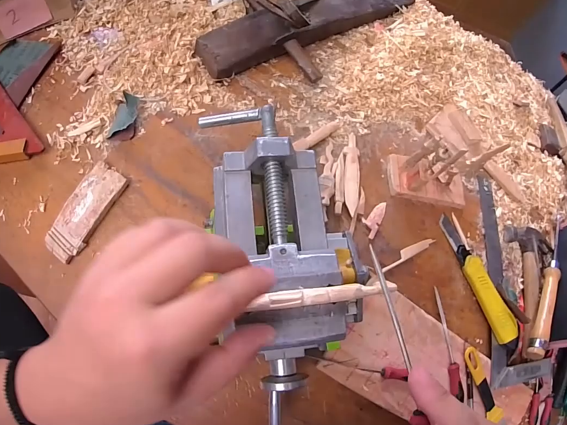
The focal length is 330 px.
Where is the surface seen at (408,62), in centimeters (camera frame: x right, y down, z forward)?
(18.5, -22.1, 43.3)

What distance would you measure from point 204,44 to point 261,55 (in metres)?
0.08

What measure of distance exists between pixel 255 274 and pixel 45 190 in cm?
32.4

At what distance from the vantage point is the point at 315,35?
0.45m

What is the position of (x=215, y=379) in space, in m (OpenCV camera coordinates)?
(-0.034, 0.083, 0.149)

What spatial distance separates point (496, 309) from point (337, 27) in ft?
1.54

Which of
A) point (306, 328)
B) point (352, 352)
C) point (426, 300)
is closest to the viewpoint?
point (306, 328)

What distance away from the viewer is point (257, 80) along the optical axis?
0.42 meters

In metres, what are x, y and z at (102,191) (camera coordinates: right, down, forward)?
(-0.198, -0.022, 0.328)

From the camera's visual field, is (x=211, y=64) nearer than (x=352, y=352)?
No

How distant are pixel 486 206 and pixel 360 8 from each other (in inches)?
14.02

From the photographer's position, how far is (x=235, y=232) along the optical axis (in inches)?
9.63

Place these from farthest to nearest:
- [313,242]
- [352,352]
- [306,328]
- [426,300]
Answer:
[426,300] → [352,352] → [313,242] → [306,328]

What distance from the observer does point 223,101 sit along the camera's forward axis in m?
0.40

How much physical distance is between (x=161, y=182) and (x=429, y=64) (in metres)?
0.43

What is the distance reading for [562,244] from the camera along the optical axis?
1.221ft

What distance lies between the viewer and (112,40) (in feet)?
1.34

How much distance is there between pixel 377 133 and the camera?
418 millimetres

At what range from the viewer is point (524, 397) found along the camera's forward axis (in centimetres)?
31.9

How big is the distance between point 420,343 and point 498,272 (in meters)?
0.16

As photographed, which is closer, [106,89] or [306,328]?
[306,328]

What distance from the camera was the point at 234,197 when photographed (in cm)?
25.3
